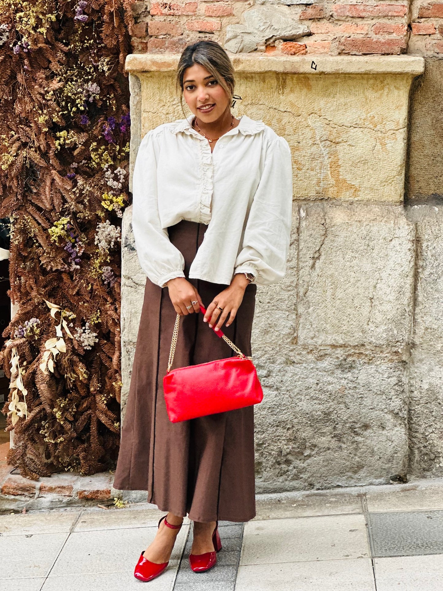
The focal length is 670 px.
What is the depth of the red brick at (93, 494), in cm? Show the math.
Opposite edges: (77, 495), (110, 493)
True size ≈ 17.4 cm
Apparent size = √((110 - 77)² + (495 - 493)²) = 33 px
Distance from the camera = focal length · true size / apparent size = 670 · 17.4 / 33 = 353.3 cm
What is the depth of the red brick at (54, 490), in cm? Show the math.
Opposite edges: (39, 488), (72, 490)
True size ≈ 17.7 cm
Apparent size = √((72 - 39)² + (490 - 488)²) = 33 px
Distance from the camera = focal length · true size / apparent size = 670 · 17.7 / 33 = 359.4 cm
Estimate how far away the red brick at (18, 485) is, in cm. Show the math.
Opposite edges: (1, 485), (35, 487)
True size ≈ 17.9 cm
Apparent size = √((35 - 1)² + (487 - 485)²) = 34 px
Distance from the camera = focal length · true size / apparent size = 670 · 17.9 / 34 = 352.7 cm
